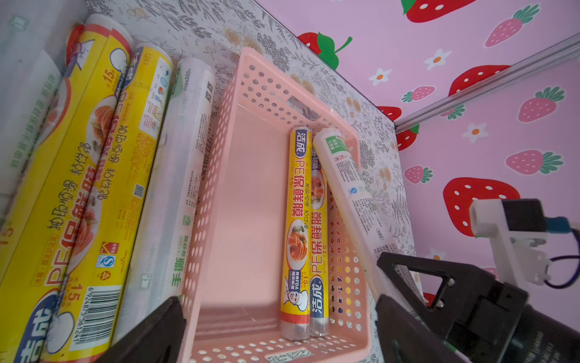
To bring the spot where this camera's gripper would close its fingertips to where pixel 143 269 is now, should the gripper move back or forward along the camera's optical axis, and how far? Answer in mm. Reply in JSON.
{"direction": "forward", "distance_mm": 82}

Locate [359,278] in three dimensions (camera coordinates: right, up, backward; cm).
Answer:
(11.7, -13.0, -31.0)

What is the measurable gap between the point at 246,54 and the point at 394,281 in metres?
0.297

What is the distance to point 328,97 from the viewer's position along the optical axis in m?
0.505

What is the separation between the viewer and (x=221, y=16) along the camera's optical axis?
345 mm

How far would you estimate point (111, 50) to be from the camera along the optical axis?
20.0 cm

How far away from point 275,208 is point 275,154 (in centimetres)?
8.9

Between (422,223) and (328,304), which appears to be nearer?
(328,304)

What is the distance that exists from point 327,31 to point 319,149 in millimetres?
346

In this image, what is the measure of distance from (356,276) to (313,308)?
8.1 cm

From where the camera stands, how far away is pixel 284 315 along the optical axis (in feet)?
0.885

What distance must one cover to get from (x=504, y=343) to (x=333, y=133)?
27.5cm

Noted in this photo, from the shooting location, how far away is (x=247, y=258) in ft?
0.905

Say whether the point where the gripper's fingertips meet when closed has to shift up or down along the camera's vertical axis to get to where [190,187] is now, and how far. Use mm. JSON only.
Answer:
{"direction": "up", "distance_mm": 51}

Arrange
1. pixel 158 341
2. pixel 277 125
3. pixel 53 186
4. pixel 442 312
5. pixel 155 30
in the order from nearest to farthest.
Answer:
pixel 158 341 → pixel 53 186 → pixel 442 312 → pixel 155 30 → pixel 277 125

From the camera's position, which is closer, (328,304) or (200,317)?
(200,317)

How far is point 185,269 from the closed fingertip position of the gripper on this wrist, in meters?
0.142

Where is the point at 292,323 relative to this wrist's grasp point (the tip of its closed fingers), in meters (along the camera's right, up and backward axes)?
(0.012, -0.114, -0.168)

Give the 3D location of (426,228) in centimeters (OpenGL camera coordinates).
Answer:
(49.4, -13.0, -69.8)

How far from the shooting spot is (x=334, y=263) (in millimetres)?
345

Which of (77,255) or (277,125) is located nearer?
(77,255)

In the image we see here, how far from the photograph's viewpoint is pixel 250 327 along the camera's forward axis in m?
0.258

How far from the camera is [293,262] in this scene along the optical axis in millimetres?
289

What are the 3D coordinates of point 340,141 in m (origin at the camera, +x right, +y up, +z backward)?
(0.090, 0.068, -0.321)

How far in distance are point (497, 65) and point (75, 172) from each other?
37.04 inches

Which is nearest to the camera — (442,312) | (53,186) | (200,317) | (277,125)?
(53,186)

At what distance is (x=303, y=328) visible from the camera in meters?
0.263
